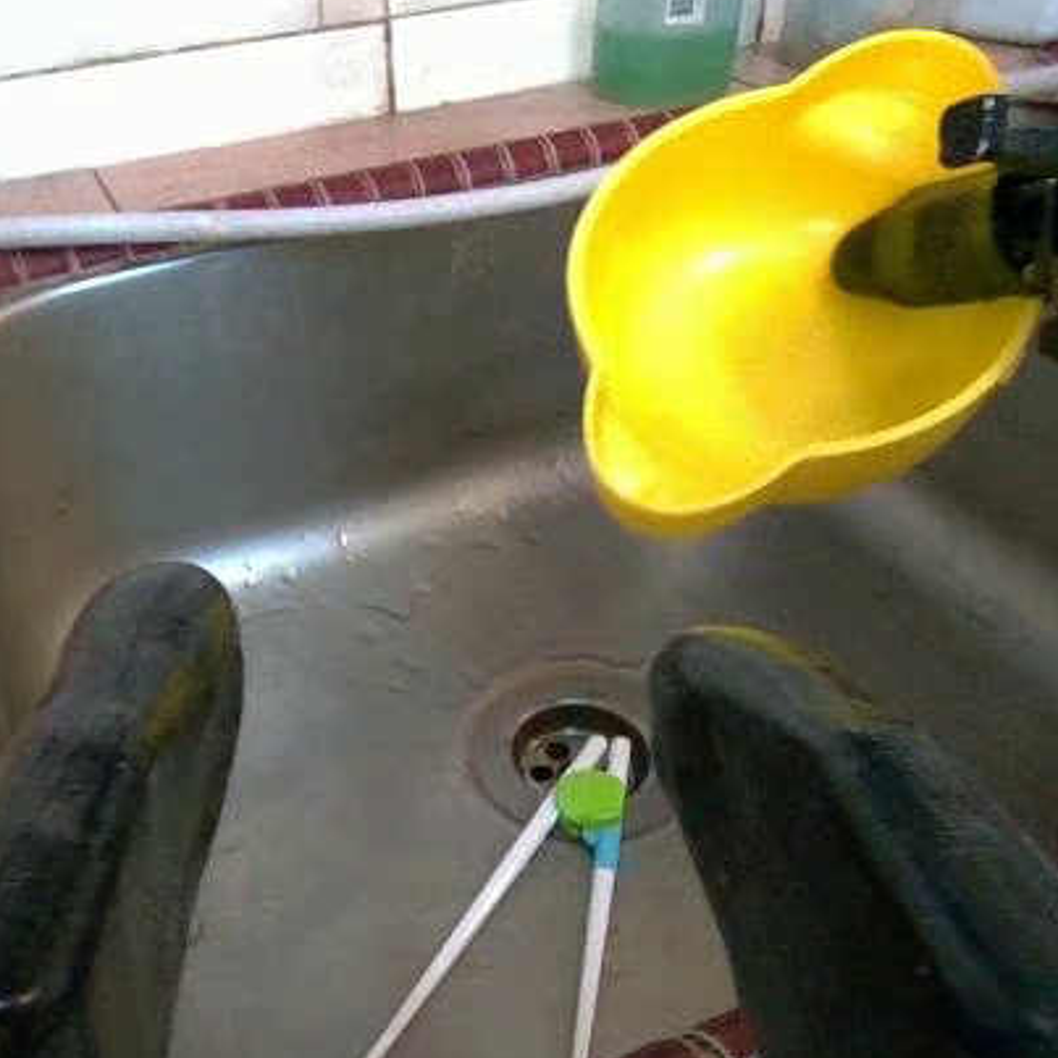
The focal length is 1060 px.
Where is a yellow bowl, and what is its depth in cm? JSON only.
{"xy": [749, 384], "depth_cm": 30.1}
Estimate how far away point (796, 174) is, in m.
0.299
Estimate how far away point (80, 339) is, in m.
0.376
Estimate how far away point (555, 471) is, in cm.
49.7
